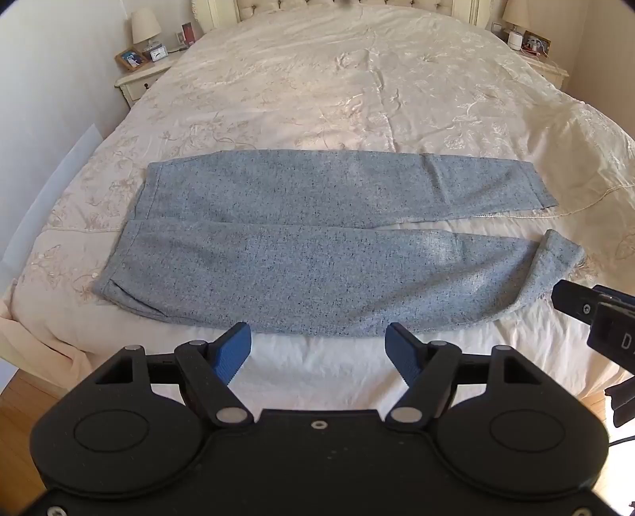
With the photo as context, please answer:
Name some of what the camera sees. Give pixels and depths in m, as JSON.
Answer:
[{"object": "cream embroidered cover", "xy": [357, 79], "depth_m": 0.728}]

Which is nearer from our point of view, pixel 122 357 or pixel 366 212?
pixel 122 357

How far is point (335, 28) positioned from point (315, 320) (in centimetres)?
134.0

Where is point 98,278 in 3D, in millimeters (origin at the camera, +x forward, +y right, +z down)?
(397, -378, 32)

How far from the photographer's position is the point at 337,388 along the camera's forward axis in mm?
325

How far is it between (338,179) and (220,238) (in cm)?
22.2

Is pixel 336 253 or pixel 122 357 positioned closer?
pixel 122 357

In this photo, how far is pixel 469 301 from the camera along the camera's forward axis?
0.361 m

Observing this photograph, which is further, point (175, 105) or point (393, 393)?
point (175, 105)

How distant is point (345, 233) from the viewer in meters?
0.411

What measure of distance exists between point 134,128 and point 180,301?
0.651m

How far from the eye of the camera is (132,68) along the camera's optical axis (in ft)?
4.120

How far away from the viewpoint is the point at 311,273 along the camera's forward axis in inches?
15.65

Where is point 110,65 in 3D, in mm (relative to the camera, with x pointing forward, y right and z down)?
(1146, -1285, -1187)

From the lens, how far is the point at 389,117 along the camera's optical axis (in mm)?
601

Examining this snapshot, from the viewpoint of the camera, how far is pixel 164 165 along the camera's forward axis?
53.5 cm

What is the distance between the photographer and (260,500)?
3.7 cm

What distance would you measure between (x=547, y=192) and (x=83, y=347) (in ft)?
2.978
